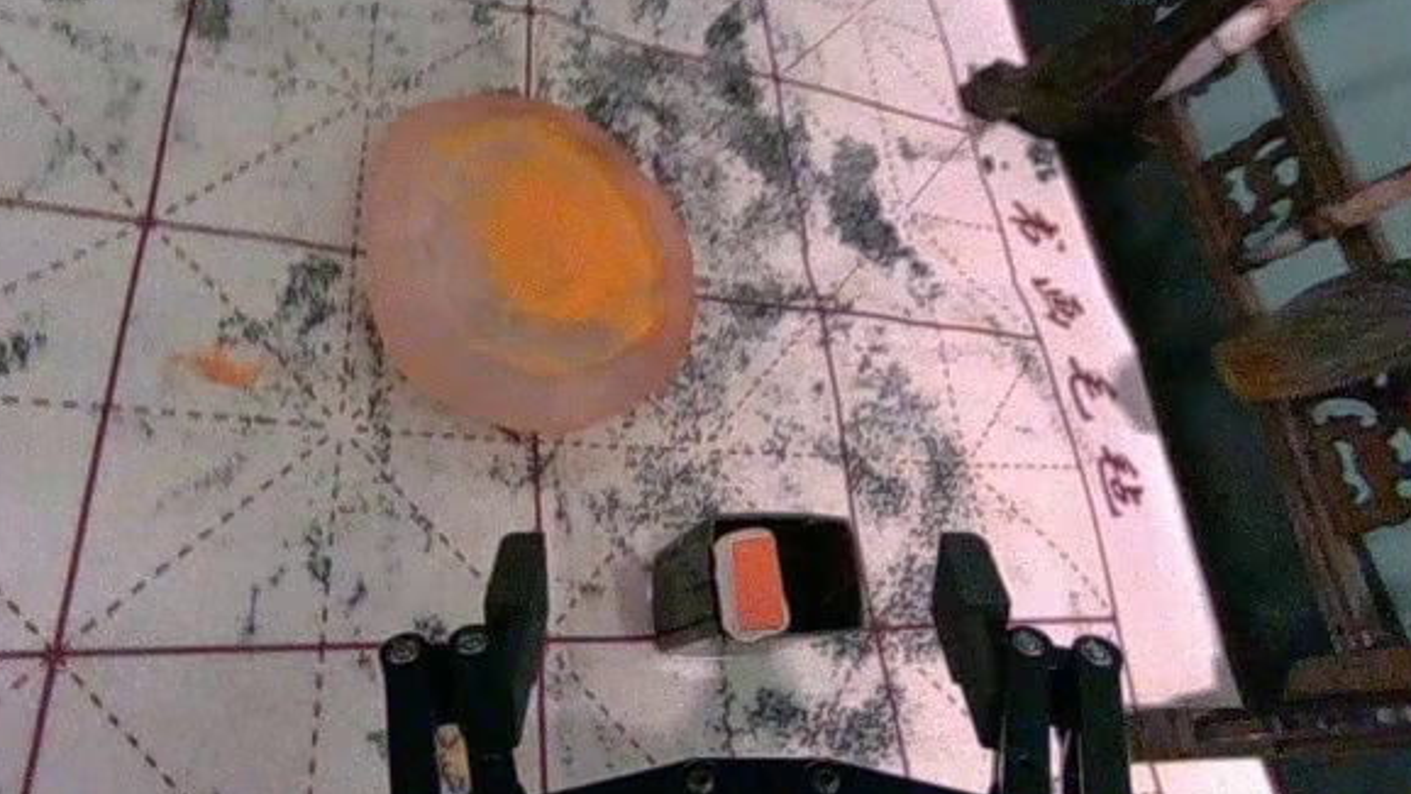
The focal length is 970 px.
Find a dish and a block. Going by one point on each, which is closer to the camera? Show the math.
Dish: at (416, 287), depth ≈ 24.7 cm
Block: at (757, 585), depth ≈ 18.2 cm
Depths: 18.2 < 24.7
Closer: block
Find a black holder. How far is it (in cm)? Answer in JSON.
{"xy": [684, 592], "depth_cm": 23.5}
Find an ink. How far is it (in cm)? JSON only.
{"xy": [562, 247], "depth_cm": 26.9}
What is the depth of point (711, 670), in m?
0.246
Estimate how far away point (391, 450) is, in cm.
23.6
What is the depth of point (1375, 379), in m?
0.295
